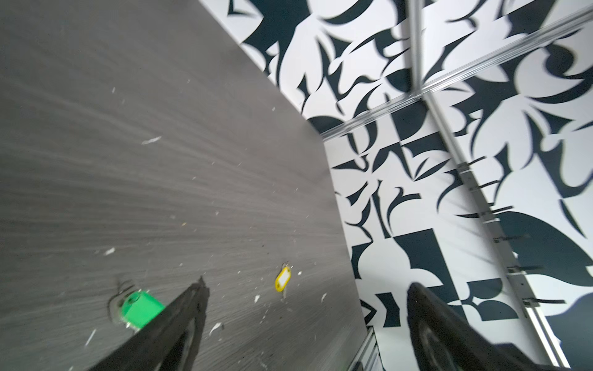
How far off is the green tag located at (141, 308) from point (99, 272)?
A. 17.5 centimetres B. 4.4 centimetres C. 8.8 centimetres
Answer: B. 4.4 centimetres
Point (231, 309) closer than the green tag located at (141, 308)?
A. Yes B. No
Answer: B. No
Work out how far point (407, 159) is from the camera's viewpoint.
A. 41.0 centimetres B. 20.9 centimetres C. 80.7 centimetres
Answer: C. 80.7 centimetres
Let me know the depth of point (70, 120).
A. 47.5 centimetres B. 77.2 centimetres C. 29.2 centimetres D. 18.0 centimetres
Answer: D. 18.0 centimetres
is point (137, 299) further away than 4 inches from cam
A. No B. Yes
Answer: B. Yes
